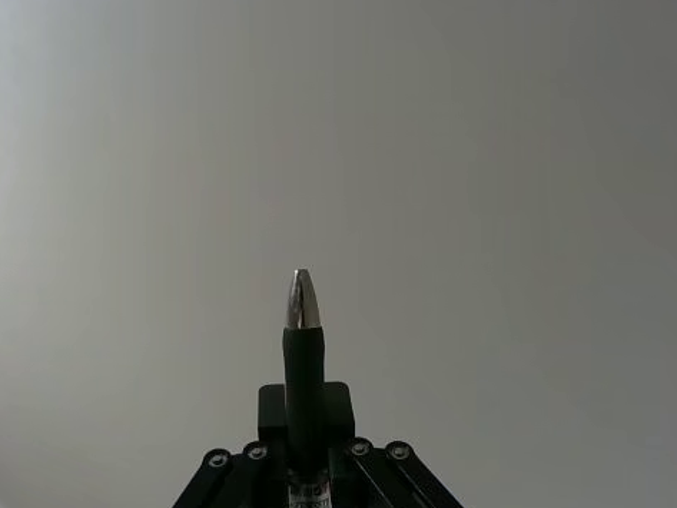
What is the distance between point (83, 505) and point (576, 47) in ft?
2.333

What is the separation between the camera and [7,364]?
0.584 m

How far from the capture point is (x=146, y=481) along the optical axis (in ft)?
1.885

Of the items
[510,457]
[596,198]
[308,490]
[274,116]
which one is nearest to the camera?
[308,490]

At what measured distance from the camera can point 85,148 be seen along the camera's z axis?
0.388m

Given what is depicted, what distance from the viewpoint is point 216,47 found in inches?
12.16

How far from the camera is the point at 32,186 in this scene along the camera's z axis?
1.421 feet

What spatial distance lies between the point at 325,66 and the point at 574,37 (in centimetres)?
11.7

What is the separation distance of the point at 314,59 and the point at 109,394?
15.45 inches

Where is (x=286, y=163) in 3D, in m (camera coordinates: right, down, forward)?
(-0.031, -0.053, 0.329)

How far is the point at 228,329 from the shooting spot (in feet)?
1.371

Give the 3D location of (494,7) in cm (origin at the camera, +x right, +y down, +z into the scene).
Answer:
(6.8, -10.9, 25.0)

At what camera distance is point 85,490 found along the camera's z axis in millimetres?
647

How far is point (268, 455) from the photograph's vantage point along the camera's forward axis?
0.466ft

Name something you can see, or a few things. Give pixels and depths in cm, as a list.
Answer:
- pen (301, 318): 15.1 cm

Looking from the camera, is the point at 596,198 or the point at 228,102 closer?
the point at 596,198

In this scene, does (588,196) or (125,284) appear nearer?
(588,196)

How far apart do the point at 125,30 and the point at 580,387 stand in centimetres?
33.6
